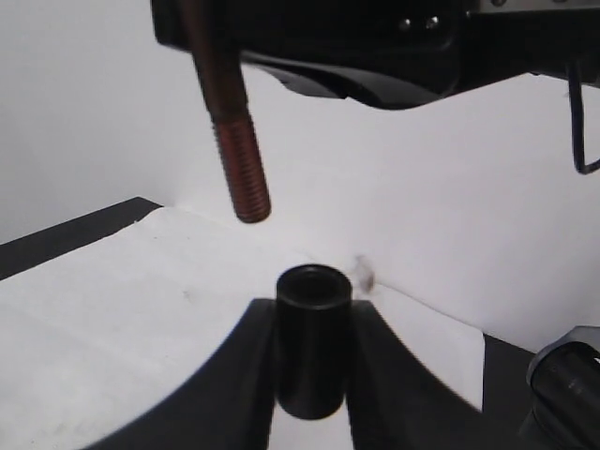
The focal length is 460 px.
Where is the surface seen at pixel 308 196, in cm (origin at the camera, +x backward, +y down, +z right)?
(-75.6, -1.4, 1.3)

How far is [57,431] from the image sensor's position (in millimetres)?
407

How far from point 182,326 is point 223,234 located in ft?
0.921

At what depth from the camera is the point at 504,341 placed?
0.723 m

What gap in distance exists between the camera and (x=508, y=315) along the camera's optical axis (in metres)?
0.708

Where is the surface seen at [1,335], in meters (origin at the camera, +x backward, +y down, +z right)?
(-0.497, 0.139, -0.318)

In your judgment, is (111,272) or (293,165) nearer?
(111,272)

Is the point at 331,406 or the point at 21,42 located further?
the point at 21,42

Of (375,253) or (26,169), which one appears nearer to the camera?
(375,253)

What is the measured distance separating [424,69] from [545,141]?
552 millimetres

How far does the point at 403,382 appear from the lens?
0.259 feet

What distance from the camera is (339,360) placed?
0.347ft

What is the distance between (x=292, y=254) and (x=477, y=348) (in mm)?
327

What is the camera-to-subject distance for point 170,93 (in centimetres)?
78.1

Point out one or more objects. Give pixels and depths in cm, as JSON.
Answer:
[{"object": "black sleeve", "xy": [314, 342], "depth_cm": 10.1}]

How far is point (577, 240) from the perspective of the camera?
0.630m

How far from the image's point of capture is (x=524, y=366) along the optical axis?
0.677 m

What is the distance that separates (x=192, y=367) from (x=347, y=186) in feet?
1.154
